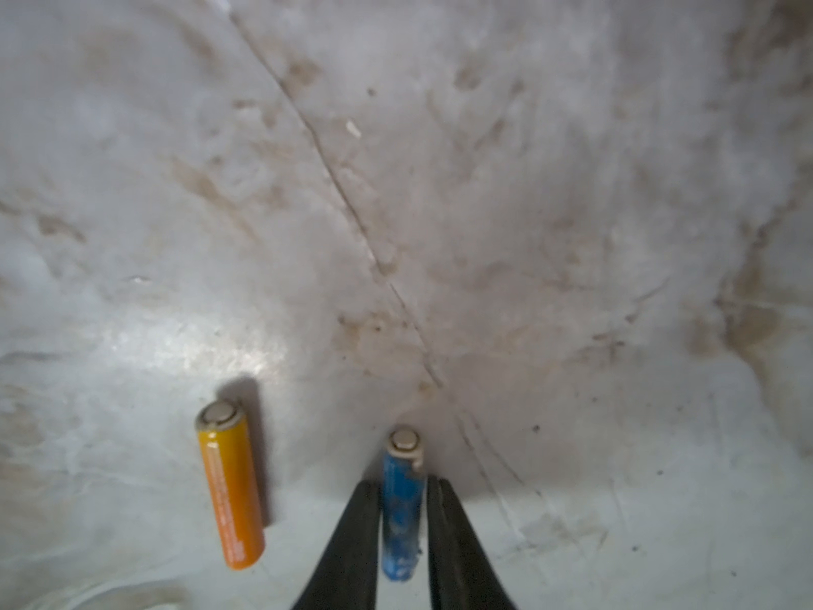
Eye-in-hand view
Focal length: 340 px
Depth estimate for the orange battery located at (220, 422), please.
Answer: Roughly 7.6 cm from the viewpoint.
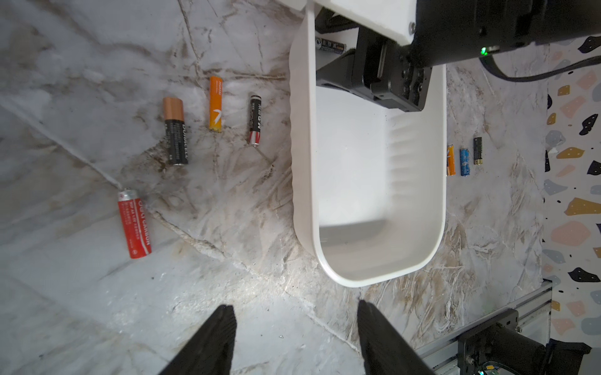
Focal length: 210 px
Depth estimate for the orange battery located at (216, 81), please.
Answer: Roughly 17.8 cm from the viewpoint.
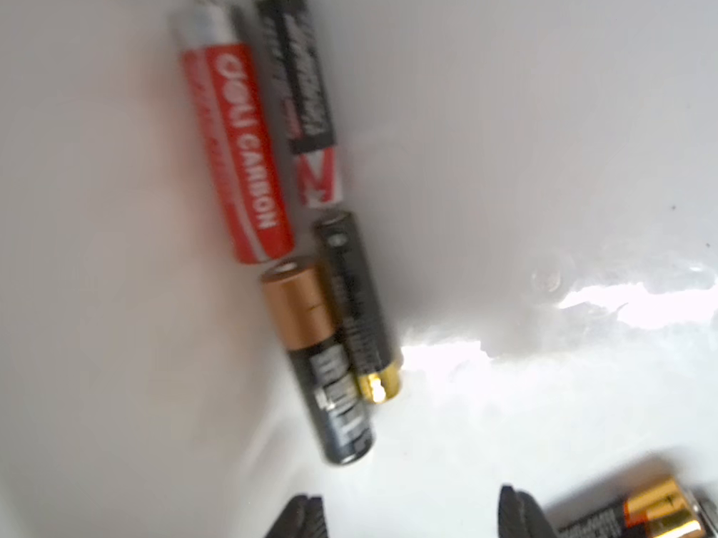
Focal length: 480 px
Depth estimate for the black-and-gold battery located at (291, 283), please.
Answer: Roughly 10.0 cm from the viewpoint.
